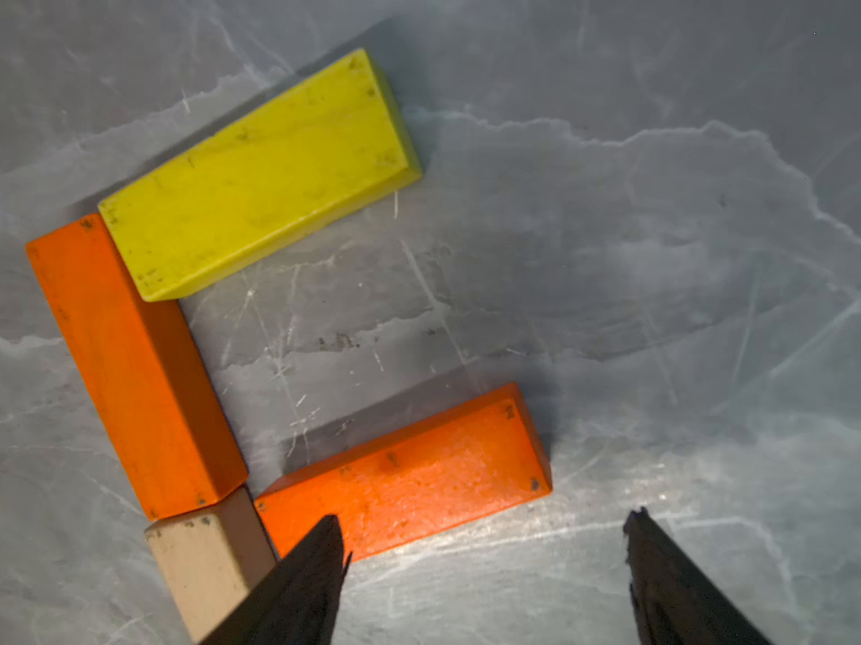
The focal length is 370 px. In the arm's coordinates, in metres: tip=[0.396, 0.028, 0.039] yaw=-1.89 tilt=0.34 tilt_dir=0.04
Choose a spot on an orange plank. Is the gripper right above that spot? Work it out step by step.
Orange plank: pixel (415, 465)
Where the gripper would land: (494, 504)
Gap right in the picture ≈ -0.024 m
Gap up in the picture ≈ 0.010 m
Picture right, in the arm's axes = (cos(yaw), sin(yaw)) = (cos(-1.89), sin(-1.89)) = (-0.314, -0.949)
Picture up, in the arm's axes = (-sin(yaw), cos(yaw)) = (0.949, -0.314)
Move = gap right · picture right + gap up · picture up = -0.024 · (-0.314, -0.949) + 0.010 · (0.949, -0.314) = (0.017, 0.020) m
Goal = tip + move = (0.396, 0.028) + (0.017, 0.020) = (0.413, 0.048) m
Length of the move = √(0.017² + 0.020²) = 0.026 m
Lined up (within 0.02 m)? 0.026 ≥ 0.02, so no
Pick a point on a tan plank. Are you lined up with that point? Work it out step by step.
Tan plank: pixel (208, 557)
Where the gripper would land: (494, 504)
Gap right in the picture ≈ -0.095 m
Gap up in the picture ≈ -0.026 m
Picture right, in the arm's axes = (cos(yaw), sin(yaw)) = (cos(-1.89), sin(-1.89)) = (-0.314, -0.949)
Picture up, in the arm's axes = (-sin(yaw), cos(yaw)) = (0.949, -0.314)
Move = gap right · picture right + gap up · picture up = -0.095 · (-0.314, -0.949) + (-0.026) · (0.949, -0.314) = (0.005, 0.098) m
Goal = tip + move = (0.396, 0.028) + (0.005, 0.098) = (0.401, 0.126) m
Length of the move = √(0.005² + 0.098²) = 0.098 m
Lined up (within 0.02 m)? 0.098 ≥ 0.02, so no
